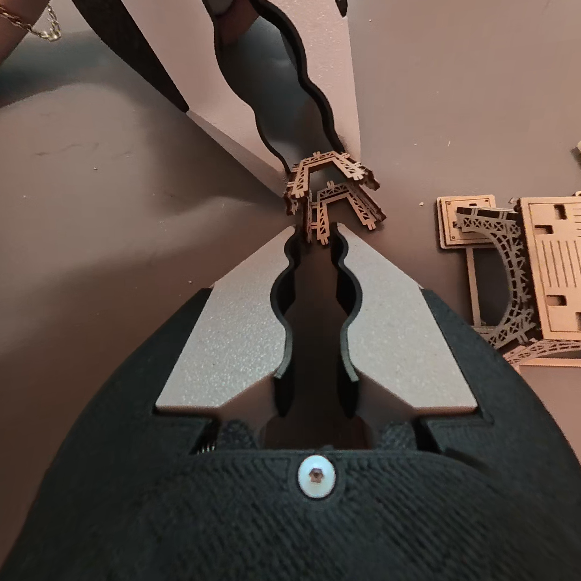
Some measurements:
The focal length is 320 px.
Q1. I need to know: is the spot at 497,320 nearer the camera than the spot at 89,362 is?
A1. Yes.

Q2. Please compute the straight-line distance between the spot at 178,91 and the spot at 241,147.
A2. About 3.0 cm.

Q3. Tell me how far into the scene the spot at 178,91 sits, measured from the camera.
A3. About 11.9 cm.

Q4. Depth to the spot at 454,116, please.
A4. About 14.6 cm.

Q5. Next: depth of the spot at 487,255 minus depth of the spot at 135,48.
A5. About 2.2 cm.

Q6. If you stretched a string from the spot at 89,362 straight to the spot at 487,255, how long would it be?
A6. About 19.4 cm.

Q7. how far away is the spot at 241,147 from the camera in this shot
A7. About 13.1 cm.

